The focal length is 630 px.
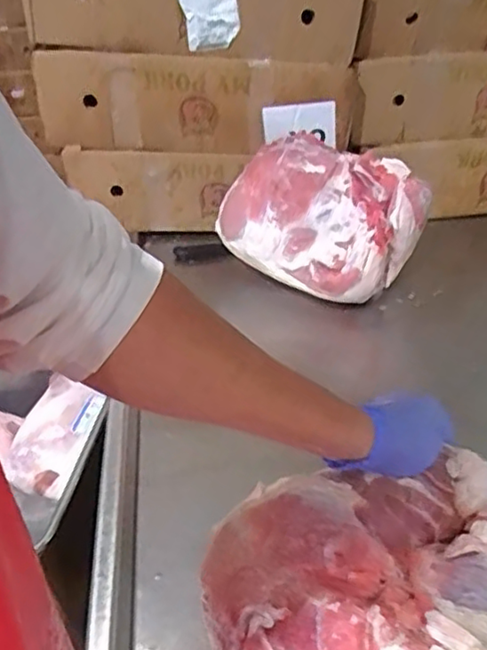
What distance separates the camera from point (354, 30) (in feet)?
3.742

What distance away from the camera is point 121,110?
1.211m

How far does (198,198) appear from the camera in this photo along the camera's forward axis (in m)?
1.314

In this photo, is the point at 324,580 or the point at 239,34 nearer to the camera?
the point at 324,580

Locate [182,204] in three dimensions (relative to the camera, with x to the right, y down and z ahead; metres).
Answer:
(-0.120, -0.240, 1.300)

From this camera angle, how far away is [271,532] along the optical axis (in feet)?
1.605

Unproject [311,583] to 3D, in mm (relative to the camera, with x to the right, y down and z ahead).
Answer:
(49, 188, 445)

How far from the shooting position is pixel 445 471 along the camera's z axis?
21.46 inches

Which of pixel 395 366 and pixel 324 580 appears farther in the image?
pixel 395 366

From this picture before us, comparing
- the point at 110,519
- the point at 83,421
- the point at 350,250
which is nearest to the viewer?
the point at 110,519

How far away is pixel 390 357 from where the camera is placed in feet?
3.370

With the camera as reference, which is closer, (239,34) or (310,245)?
(310,245)

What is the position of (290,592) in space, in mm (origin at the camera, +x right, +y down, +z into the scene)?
(33, 193, 443)

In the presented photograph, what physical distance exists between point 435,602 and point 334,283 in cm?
67.2

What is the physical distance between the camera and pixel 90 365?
43.2cm

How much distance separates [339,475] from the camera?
53.9cm

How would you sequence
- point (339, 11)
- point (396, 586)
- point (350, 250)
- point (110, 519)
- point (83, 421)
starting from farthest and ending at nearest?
point (83, 421), point (339, 11), point (350, 250), point (110, 519), point (396, 586)

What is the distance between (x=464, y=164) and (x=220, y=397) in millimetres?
1063

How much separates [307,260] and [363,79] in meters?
0.478

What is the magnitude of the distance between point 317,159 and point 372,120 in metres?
0.347

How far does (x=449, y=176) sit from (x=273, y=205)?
0.534 meters

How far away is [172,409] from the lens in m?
0.475

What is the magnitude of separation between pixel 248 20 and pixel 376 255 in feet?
1.603
